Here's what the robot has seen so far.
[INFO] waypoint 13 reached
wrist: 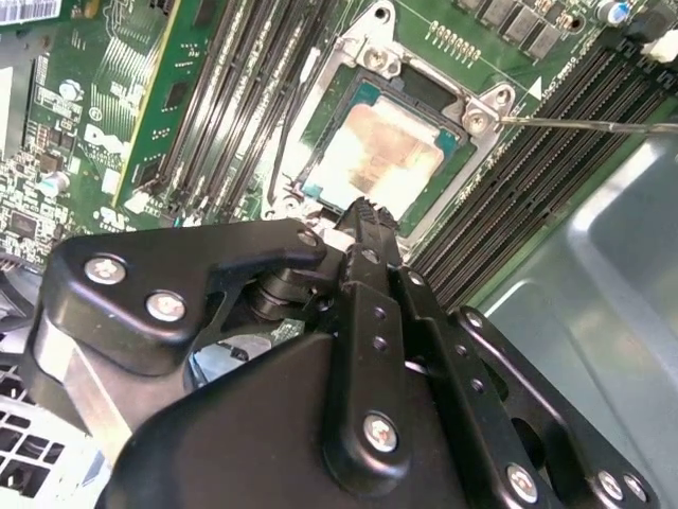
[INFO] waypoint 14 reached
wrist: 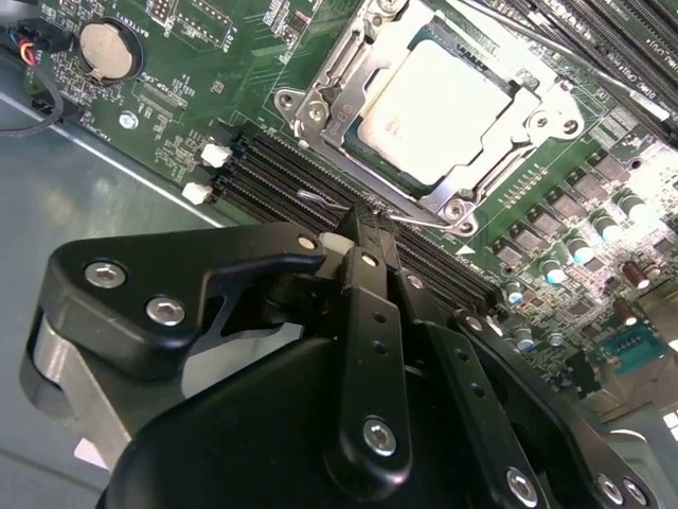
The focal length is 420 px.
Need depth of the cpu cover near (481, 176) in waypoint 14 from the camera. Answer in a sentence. Relative to the camera, the cpu cover near (481, 176) in waypoint 14 sits at a depth of 16.7 cm.
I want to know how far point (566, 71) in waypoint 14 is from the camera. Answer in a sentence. The estimated depth of point (566, 71) in waypoint 14 from the camera is 14.6 cm.
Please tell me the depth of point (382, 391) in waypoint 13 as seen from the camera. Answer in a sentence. The distance between the lens and point (382, 391) in waypoint 13 is 7.0 cm.
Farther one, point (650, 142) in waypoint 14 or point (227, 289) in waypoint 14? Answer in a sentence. Seen from the camera, of point (650, 142) in waypoint 14 and point (227, 289) in waypoint 14 the further one is point (650, 142) in waypoint 14.
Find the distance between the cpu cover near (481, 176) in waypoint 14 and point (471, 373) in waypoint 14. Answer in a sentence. Measured in 3D, the distance from the cpu cover near (481, 176) in waypoint 14 to point (471, 373) in waypoint 14 is 10.1 cm.
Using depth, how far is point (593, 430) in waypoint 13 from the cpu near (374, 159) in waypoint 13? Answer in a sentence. Between point (593, 430) in waypoint 13 and the cpu near (374, 159) in waypoint 13, the distance is 11.7 cm.
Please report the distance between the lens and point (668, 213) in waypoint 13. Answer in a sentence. The scene depth at point (668, 213) in waypoint 13 is 15.4 cm.
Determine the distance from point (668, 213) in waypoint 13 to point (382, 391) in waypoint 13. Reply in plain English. Straight-line distance, point (668, 213) in waypoint 13 to point (382, 391) in waypoint 13: 14.8 cm.
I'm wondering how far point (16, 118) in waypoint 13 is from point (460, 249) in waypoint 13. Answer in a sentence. The real-world distance between point (460, 249) in waypoint 13 and point (16, 118) in waypoint 13 is approximately 19.6 cm.
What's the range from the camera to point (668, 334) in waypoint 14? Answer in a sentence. The depth of point (668, 334) in waypoint 14 is 17.5 cm.
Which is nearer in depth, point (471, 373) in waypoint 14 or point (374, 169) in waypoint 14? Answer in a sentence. Looking at point (471, 373) in waypoint 14 and point (374, 169) in waypoint 14, the camera sits closer to point (471, 373) in waypoint 14.
